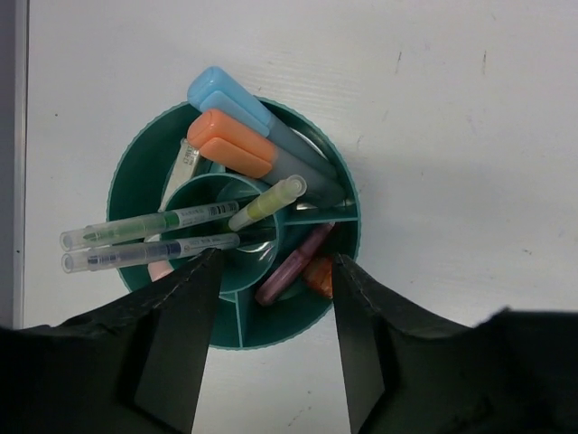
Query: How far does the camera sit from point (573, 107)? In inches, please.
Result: about 10.5in
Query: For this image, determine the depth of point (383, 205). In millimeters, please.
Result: about 287mm
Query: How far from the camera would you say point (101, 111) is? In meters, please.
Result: about 0.296m
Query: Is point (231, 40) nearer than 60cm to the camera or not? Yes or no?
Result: yes
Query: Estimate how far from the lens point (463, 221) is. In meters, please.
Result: about 0.284m
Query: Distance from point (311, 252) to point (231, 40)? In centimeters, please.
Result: about 18.0cm
